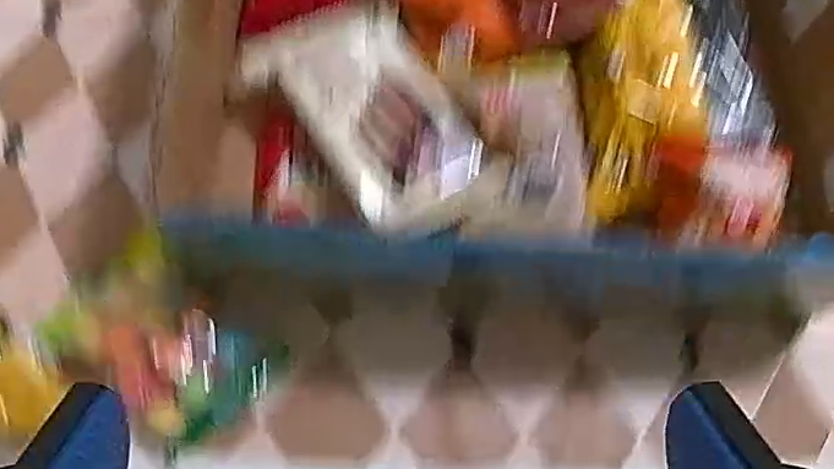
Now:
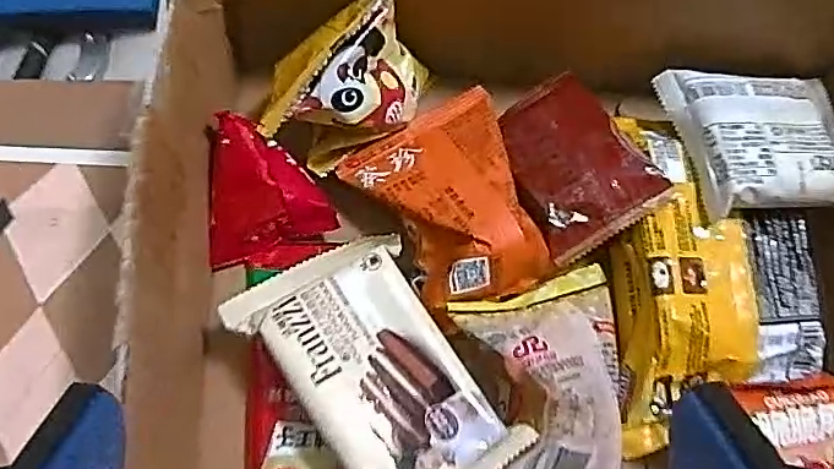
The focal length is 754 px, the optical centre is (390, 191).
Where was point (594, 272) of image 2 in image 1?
[563, 63]
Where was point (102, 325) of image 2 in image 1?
[135, 102]
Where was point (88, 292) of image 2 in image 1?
[125, 79]
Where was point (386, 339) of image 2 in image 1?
[383, 87]
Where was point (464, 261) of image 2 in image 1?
[451, 38]
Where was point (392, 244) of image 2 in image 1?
[391, 20]
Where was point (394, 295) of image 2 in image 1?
[391, 57]
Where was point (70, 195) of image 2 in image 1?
[114, 8]
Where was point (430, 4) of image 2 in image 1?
out of view
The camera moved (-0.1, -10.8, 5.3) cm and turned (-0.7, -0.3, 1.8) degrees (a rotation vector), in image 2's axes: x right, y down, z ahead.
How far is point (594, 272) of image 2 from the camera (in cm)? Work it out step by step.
In image 1: (563, 63)
Lens distortion: small
With the camera's turn undone = (563, 63) rotated by (0.7, 0.3, -1.8) degrees = (563, 48)
Parallax in y = 48 - 272 = -224 px
Pixels from centre = 48 - 191 = -143 px
Depth = (focal length · move down - pixels from centre · move ahead) / parallax = (754 · (-10.8) - (-143) · 5.3) / (-224) = (-8143.2 - (-757.9)) / (-224) = -7385.3 / (-224) = 33.0 cm
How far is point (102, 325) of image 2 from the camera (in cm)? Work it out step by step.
In image 1: (135, 102)
Lens distortion: too large to triangulate
Depth ≈ 31.6 cm
